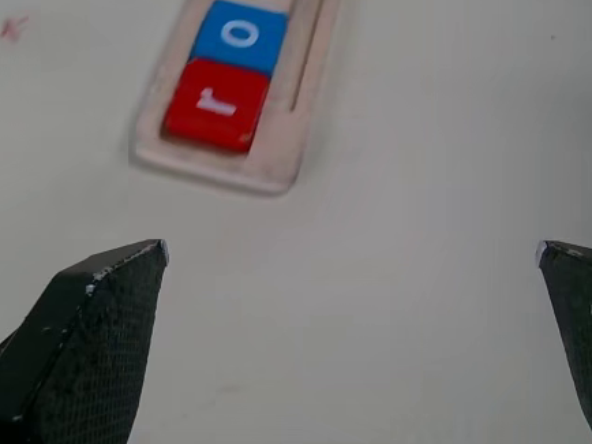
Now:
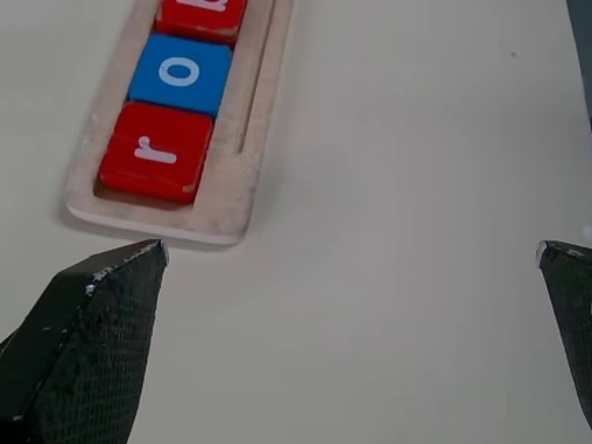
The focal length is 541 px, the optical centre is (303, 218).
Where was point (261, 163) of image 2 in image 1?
[310, 122]
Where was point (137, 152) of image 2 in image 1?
[199, 103]
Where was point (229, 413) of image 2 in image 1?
[273, 339]
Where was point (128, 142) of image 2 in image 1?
[192, 94]
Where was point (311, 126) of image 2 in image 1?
[357, 93]
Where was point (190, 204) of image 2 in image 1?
[245, 152]
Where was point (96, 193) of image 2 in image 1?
[161, 137]
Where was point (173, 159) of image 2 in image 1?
[232, 110]
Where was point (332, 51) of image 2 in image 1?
[379, 25]
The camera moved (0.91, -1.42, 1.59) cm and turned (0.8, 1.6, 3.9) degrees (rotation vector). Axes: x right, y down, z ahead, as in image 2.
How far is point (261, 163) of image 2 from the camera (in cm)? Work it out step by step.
Match in image 1: (310, 122)
Lens distortion: small
Corrected for the turn = (310, 122) rotated by (-0.8, -1.6, -3.9) degrees = (289, 130)
Parallax in y = 130 - 163 = -33 px
Pixels from centre = 130 - 218 = -88 px
Depth = (focal length * move down - pixels from centre * move ahead) / parallax = (541 * (-1.42) - (-88) * 1.59) / (-33) = (-768.22 - (-139.92)) / (-33) = -628.3 / (-33) = 19.0 cm
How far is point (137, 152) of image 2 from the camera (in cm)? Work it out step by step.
Match in image 1: (199, 103)
Lens distortion: small
Corrected for the turn = (199, 103) rotated by (-0.8, -1.6, -3.9) degrees = (176, 118)
Parallax in x = 176 - 137 = 39 px
Pixels from centre = 176 - 303 = -127 px
Depth = (focal length * move right - pixels from centre * move ahead) / parallax = (541 * 0.91 - (-127) * 1.59) / 39 = (492.31 - (-201.93)) / 39 = 694.24 / 39 = 17.8 cm
